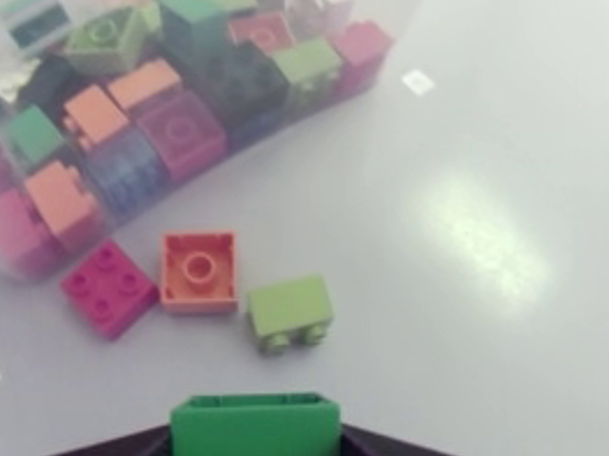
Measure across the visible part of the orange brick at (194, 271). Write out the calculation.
Physical span: about 3.2 cm
Edge pixels: (160, 271), (232, 271)
Span in pixels = 232 - 160 = 72 px
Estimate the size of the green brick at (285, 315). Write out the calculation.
Physical span: about 3.1 cm
Edge pixels: (254, 323), (330, 305)
Span in pixels = sqrt((330 - 254)^2 + (323 - 305)^2) = 78 px
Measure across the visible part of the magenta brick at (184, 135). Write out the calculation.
Physical span: about 2.8 cm
Edge pixels: (157, 152), (215, 117)
Span in pixels = sqrt((215 - 157)^2 + (152 - 117)^2) = 68 px
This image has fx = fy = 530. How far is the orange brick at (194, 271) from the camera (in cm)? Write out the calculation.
Distance from the camera = focal length * physical span / span in pixels = 530 * 3.2 / 72 = 23.6 cm
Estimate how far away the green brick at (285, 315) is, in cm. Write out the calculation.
Distance from the camera = focal length * physical span / span in pixels = 530 * 3.1 / 78 = 21.1 cm
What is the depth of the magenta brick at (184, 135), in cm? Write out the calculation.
Distance from the camera = focal length * physical span / span in pixels = 530 * 2.8 / 68 = 21.8 cm
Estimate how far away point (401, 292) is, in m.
0.24
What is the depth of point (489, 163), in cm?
26.2
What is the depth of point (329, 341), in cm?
23.4
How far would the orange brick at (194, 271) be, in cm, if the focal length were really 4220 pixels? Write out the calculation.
Distance from the camera = focal length * physical span / span in pixels = 4220 * 3.2 / 72 = 187.6 cm
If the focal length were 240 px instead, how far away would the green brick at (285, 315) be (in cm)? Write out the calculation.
Distance from the camera = focal length * physical span / span in pixels = 240 * 3.1 / 78 = 9.5 cm
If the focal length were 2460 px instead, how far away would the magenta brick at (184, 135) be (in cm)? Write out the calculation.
Distance from the camera = focal length * physical span / span in pixels = 2460 * 2.8 / 68 = 101.3 cm
